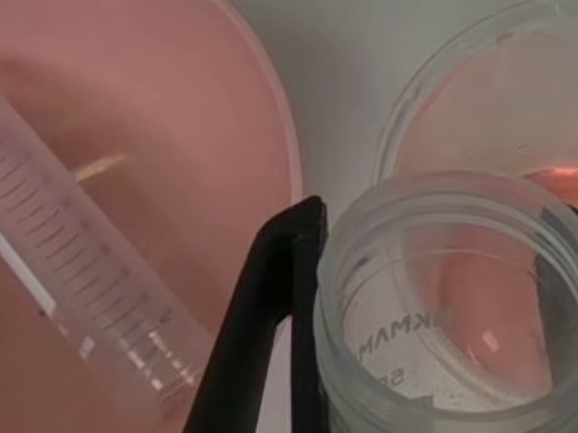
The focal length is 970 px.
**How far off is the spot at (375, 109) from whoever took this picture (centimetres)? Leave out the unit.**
30

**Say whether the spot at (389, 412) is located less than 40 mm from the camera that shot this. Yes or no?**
No

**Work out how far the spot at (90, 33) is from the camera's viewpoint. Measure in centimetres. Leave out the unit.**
28

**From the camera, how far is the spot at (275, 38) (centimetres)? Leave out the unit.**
32

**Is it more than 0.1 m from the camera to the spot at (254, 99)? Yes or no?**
Yes

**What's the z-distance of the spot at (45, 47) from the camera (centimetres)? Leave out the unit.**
29

